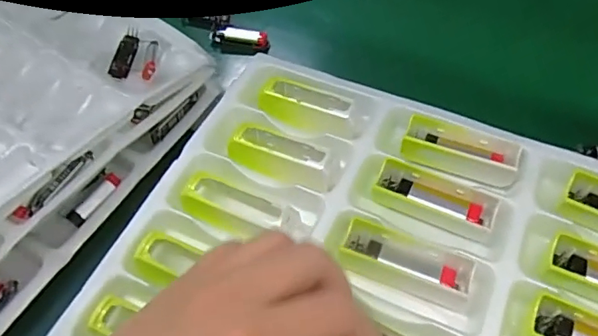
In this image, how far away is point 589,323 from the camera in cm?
28.0

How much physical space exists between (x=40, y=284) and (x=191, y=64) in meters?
0.237

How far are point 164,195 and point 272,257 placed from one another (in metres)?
0.140

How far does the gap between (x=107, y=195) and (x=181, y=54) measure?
0.155 meters

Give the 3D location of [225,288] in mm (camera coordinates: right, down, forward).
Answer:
(-31, 51, 209)

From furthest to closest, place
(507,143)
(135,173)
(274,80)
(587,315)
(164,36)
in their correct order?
(164,36) > (135,173) > (274,80) > (507,143) > (587,315)

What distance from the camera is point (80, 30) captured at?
19.91 inches

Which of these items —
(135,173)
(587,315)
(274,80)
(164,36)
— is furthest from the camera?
(164,36)

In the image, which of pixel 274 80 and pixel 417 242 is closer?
pixel 417 242

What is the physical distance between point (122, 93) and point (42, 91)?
72mm

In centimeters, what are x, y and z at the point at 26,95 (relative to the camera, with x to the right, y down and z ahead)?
(-24.3, -6.4, 44.4)

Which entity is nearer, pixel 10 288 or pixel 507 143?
pixel 507 143

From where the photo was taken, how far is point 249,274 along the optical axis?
0.215m

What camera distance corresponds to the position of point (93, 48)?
488 millimetres

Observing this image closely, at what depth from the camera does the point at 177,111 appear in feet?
1.579

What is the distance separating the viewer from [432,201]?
32.9cm

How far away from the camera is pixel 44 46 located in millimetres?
483

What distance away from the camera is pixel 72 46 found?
486 mm

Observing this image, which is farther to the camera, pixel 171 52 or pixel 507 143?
pixel 171 52

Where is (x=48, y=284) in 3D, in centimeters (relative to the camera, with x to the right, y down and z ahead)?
(-20.0, 9.3, 39.5)

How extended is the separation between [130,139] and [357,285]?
26.3cm

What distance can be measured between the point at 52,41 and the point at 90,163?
0.150m

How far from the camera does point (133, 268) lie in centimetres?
31.4
